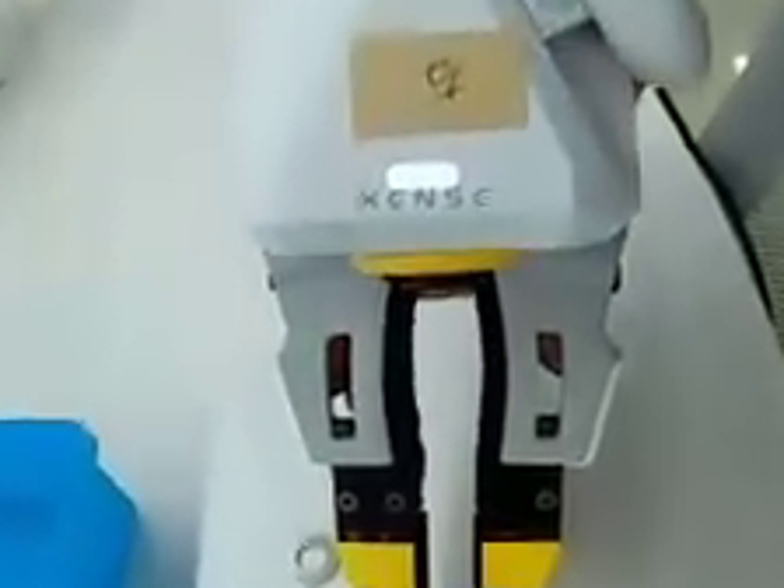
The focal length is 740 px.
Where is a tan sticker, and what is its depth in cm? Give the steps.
Position in the image: (411, 85)
Edges: (350, 88), (525, 81)
Span in the image = sqrt((525 - 350)^2 + (88 - 81)^2) = 175 px
Physical span ≈ 2.4 cm
Distance = focal length * physical span / span in the image = 740 * 2.4 / 175 = 10.1 cm
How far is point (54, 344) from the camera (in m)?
0.322
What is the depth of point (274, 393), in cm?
29.1
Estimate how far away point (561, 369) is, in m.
0.170
